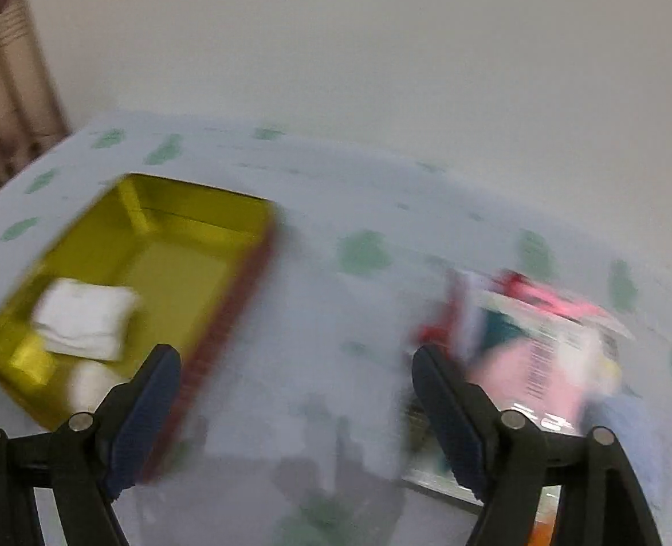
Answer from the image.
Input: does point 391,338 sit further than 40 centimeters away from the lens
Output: no
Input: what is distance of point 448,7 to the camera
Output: about 0.250 meters
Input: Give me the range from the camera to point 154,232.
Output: about 0.312 meters
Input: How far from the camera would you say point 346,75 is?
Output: about 0.346 meters
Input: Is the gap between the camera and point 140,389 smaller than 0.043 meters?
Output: no
